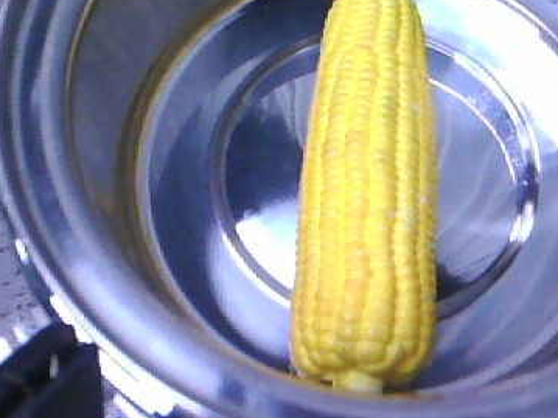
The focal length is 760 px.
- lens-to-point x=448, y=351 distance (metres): 0.279
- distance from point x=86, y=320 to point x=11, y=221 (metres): 0.034
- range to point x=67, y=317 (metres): 0.201
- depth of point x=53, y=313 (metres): 0.206
